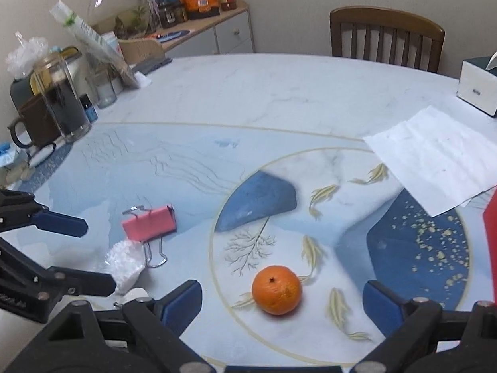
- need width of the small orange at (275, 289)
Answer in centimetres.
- roughly 3.7 cm
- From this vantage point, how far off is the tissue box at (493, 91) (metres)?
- Looks like 0.363 m.
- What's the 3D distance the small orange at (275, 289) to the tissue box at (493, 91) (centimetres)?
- Looks like 45.6 cm.
